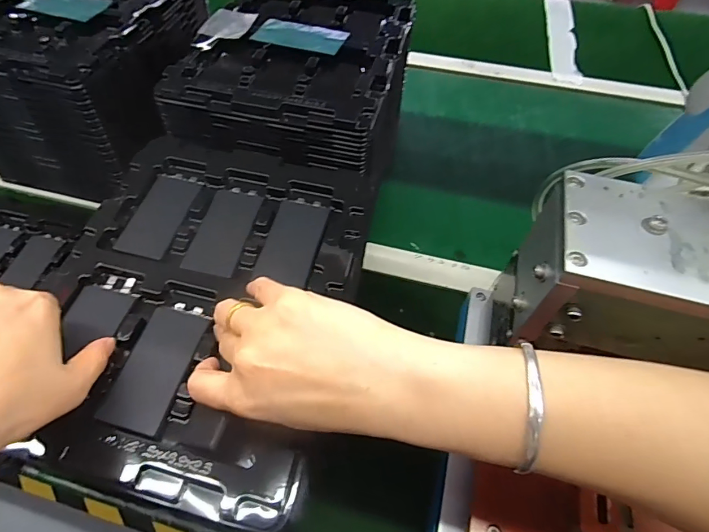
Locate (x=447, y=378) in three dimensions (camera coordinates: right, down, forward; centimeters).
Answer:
(4.1, 4.9, 19.8)

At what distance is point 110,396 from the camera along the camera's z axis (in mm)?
275

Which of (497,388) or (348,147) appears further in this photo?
(348,147)

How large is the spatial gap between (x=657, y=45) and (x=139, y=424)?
100.5cm

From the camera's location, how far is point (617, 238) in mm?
255

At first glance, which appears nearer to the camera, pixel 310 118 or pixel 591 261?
pixel 591 261

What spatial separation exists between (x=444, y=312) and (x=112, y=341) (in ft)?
1.10

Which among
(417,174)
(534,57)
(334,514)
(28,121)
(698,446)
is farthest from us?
(534,57)

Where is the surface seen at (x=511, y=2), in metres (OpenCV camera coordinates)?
(0.305, -0.516, 0.861)

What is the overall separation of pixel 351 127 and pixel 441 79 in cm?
41.6

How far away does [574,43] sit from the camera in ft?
2.64

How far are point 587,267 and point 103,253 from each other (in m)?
0.33

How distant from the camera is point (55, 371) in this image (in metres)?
0.23

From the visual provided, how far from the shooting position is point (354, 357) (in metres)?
0.21

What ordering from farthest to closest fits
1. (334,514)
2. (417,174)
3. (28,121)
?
(417,174), (28,121), (334,514)

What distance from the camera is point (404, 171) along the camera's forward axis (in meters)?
0.64

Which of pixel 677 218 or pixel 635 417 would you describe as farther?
pixel 677 218

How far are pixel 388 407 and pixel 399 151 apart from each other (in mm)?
516

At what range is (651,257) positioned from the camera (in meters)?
0.25

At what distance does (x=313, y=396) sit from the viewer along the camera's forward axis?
21.0 centimetres

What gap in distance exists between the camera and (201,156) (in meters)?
0.39

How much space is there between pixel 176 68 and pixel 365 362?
373mm

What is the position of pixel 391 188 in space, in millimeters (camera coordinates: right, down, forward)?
(52, -111, 622)
